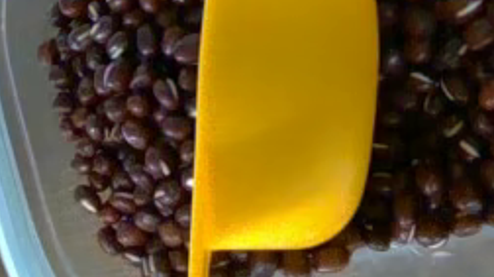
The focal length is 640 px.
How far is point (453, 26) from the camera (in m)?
0.11
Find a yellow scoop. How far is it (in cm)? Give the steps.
Pixel: (287, 54)
Edges: (196, 143), (369, 151)
Size in pixels = √((369 - 196)² + (151 - 143)²) = 173 px
Real size ≈ 2.9 cm
Depth = focal length · real size / size in pixels = 640 · 2.9 / 173 = 10.7 cm
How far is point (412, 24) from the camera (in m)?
0.11
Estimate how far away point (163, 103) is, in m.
0.14
